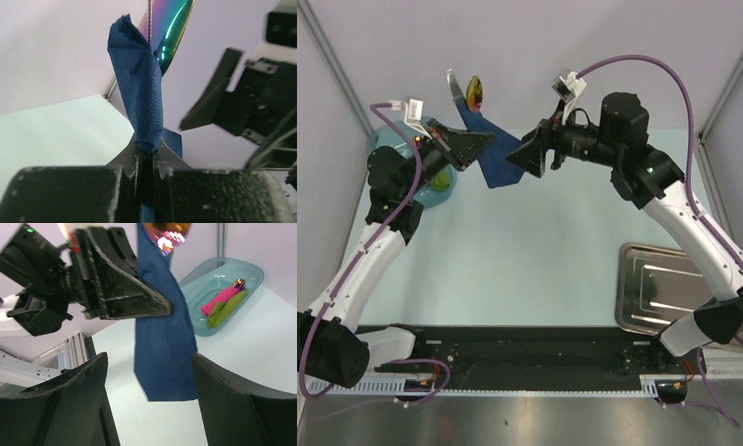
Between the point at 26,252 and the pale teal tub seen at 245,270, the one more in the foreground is the point at 26,252.
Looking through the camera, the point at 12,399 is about 4.8 centimetres away.
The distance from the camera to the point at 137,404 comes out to 57.1 centimetres.
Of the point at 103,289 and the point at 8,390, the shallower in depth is the point at 103,289.
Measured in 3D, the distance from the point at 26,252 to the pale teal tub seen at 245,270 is 74.4 centimetres.
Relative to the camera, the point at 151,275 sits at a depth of 17.9 centimetres.
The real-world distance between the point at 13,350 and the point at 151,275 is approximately 83.2 centimetres.
